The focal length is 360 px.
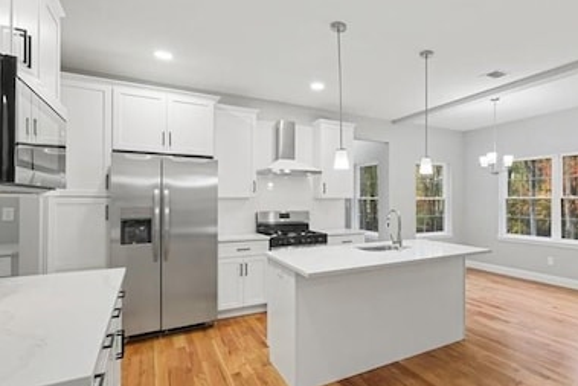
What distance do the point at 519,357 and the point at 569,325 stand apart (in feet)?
3.91

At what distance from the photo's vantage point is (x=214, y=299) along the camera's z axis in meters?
4.09

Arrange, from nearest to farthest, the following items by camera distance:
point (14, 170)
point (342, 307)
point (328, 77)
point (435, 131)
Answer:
1. point (14, 170)
2. point (342, 307)
3. point (328, 77)
4. point (435, 131)

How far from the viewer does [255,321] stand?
13.9 ft

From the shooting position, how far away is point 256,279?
4447 millimetres

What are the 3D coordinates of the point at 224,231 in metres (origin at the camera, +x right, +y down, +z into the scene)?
(-0.75, 0.50, 4.89)

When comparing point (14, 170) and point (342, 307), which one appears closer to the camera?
point (14, 170)

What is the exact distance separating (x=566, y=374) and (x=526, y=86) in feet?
10.1

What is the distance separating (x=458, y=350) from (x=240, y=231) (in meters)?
3.03

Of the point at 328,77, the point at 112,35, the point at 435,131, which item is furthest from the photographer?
the point at 435,131

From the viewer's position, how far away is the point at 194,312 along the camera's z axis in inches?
157

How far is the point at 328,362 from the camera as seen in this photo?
2.68 meters

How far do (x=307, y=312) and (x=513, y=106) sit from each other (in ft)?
14.7

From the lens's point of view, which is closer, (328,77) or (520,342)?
(520,342)

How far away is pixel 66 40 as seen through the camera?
11.8 ft

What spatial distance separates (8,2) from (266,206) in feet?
12.0

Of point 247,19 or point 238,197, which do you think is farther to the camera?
point 238,197

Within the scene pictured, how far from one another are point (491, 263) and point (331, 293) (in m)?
4.93

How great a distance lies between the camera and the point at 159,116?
4208mm

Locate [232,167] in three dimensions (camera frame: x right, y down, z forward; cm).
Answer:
(-63, -31, 470)

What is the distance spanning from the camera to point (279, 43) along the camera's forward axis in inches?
131

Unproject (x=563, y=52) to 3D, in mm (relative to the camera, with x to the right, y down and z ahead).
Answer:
(2607, -1329, 3015)

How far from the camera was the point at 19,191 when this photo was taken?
1802mm
